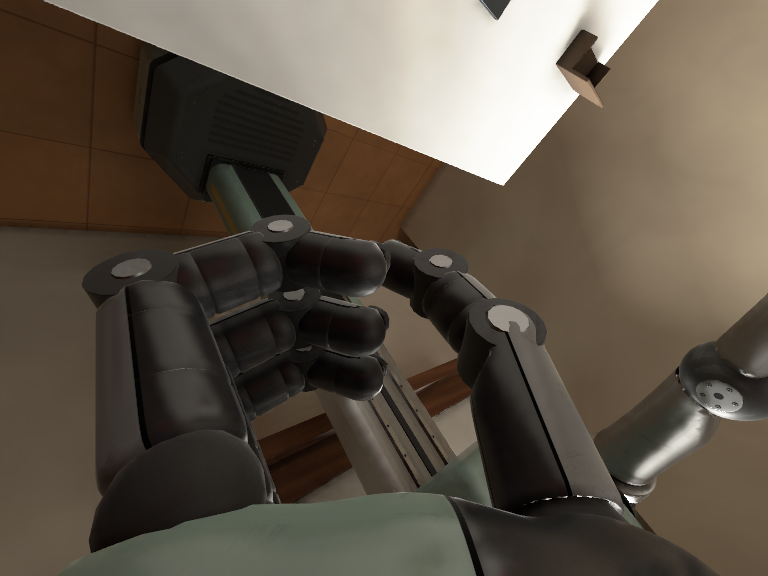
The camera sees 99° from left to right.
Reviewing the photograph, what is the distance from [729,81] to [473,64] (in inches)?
54.35

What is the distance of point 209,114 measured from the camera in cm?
89.0

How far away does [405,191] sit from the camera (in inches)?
79.33

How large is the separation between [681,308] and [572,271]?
41.5cm

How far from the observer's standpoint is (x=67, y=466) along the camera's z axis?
0.751 m

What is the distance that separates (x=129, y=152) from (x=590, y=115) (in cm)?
183.2

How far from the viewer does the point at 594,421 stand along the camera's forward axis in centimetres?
153.9

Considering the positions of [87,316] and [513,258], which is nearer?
[87,316]

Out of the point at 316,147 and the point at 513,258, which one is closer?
the point at 316,147

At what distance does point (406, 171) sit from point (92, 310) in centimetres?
152.9

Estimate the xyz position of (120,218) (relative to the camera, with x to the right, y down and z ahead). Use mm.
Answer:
(-977, -258, 1225)

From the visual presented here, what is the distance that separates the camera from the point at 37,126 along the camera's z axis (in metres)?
0.917

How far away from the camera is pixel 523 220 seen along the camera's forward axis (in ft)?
5.590

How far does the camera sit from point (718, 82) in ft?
3.956

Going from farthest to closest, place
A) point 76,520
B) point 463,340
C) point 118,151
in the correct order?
point 118,151 → point 76,520 → point 463,340

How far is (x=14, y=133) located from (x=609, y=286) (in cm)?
213.1

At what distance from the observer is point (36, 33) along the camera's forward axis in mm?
793

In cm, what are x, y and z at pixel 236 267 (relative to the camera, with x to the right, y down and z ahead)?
(-3.5, -0.5, 7.8)

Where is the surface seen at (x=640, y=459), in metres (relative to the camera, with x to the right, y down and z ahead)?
(0.401, 0.268, 0.516)

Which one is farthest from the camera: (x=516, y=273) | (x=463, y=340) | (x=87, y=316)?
(x=516, y=273)

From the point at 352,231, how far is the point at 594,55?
5.043ft

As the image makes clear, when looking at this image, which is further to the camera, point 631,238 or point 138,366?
point 631,238

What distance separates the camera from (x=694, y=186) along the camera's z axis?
4.149 feet
